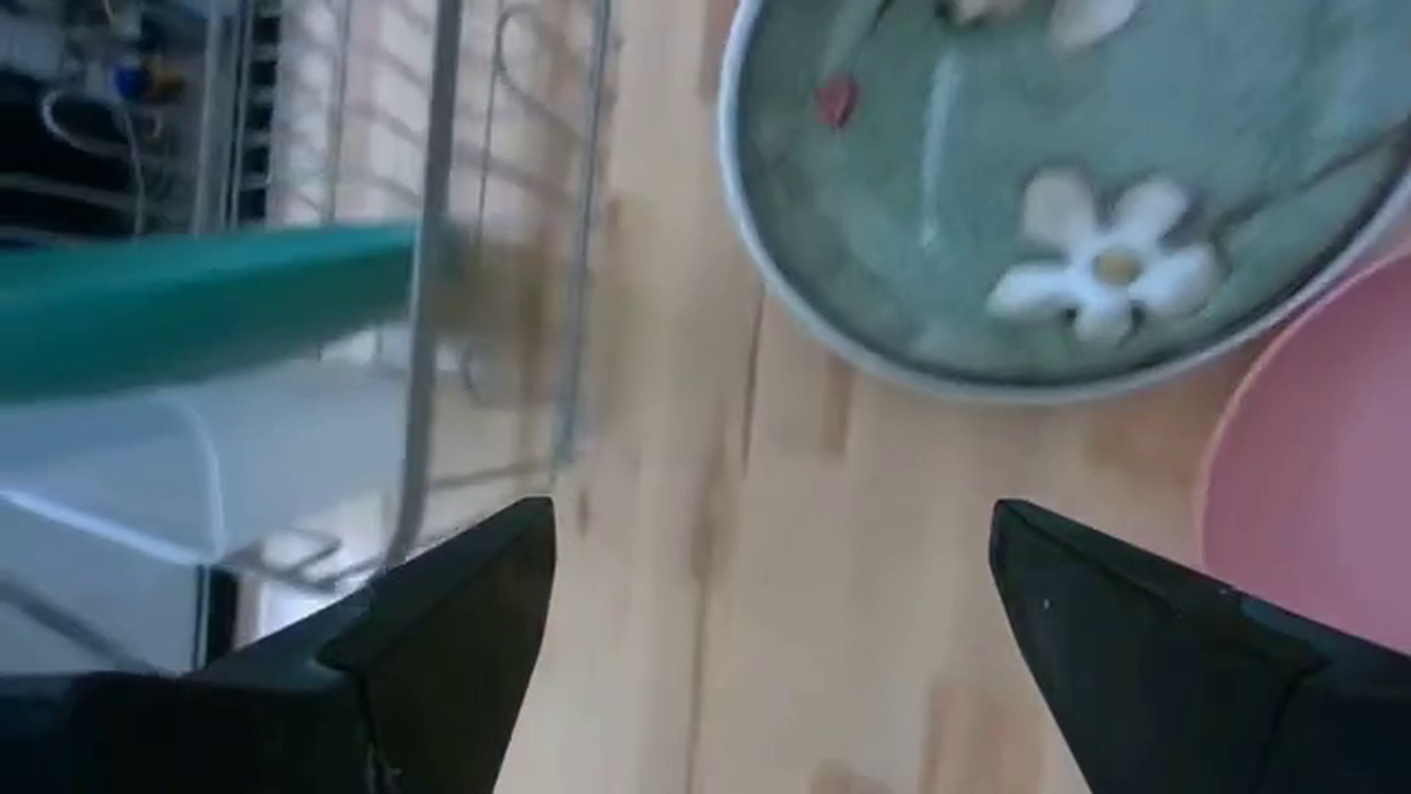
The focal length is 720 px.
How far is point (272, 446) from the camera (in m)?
0.260
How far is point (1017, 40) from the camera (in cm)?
25.3
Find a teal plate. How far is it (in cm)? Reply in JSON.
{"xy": [1242, 98], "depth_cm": 22.0}
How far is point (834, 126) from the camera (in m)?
0.279
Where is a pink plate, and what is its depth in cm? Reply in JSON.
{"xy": [1306, 484], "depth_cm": 22.1}
